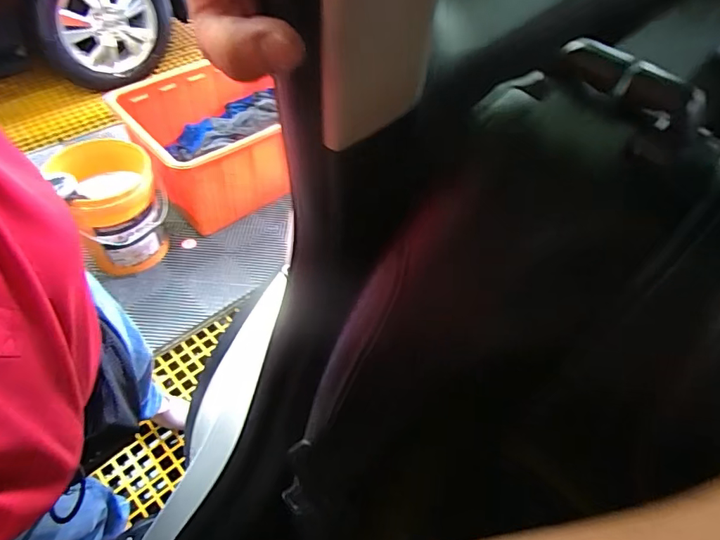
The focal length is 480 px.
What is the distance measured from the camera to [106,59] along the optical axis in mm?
2379

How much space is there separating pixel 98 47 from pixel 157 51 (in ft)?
0.894

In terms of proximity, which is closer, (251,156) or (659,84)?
(659,84)

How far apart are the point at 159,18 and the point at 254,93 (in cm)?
82.8

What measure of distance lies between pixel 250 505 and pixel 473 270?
0.401 m

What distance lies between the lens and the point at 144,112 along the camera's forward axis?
187.4 cm

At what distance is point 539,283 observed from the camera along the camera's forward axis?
0.969ft

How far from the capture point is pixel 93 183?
1.654 m

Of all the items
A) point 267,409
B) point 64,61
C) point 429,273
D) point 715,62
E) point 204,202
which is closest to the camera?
point 429,273

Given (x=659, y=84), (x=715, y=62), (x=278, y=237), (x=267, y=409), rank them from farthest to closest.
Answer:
(x=278, y=237), (x=267, y=409), (x=715, y=62), (x=659, y=84)

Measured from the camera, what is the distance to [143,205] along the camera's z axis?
61.49 inches

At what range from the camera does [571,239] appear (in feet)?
0.894

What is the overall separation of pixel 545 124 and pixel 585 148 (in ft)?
0.081

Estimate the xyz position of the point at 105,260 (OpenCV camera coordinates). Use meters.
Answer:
(-0.886, -0.033, 1.660)

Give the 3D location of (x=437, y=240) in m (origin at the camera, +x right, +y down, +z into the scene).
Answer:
(0.052, -0.020, 0.317)

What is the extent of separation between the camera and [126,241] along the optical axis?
1580mm

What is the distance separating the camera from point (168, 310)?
1.652 meters

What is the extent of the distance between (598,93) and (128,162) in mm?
1698

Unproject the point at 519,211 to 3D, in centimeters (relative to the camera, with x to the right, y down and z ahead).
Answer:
(9.5, -3.5, 28.3)

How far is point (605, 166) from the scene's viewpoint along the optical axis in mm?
247

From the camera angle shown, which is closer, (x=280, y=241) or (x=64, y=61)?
(x=280, y=241)

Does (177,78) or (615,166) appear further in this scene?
(177,78)

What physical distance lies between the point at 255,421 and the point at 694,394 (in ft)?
1.516
